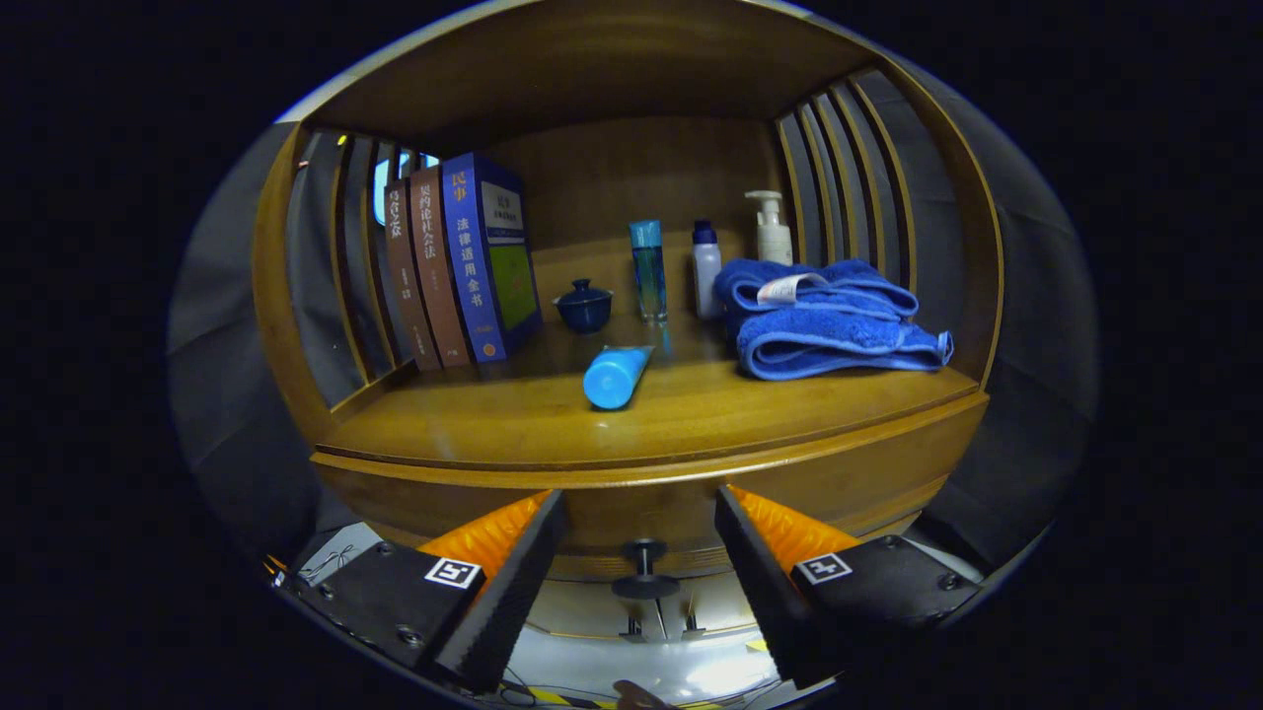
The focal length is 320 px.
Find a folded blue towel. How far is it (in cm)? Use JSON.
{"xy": [824, 318], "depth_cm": 18.9}
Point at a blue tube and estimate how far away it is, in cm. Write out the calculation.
Pixel: (616, 376)
Edges: (590, 364), (638, 384)
Size in the image = √((638 - 590)² + (384 - 364)²) = 52 px
True size ≈ 3.2 cm
Distance from the camera = focal length × true size / size in the image = 320 × 3.2 / 52 = 19.7 cm
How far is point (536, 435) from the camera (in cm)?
17.7
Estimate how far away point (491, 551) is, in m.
0.085
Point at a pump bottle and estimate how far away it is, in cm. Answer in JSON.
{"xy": [774, 229], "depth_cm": 32.8}
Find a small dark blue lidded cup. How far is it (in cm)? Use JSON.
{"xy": [585, 304], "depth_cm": 36.9}
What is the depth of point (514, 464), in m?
0.151
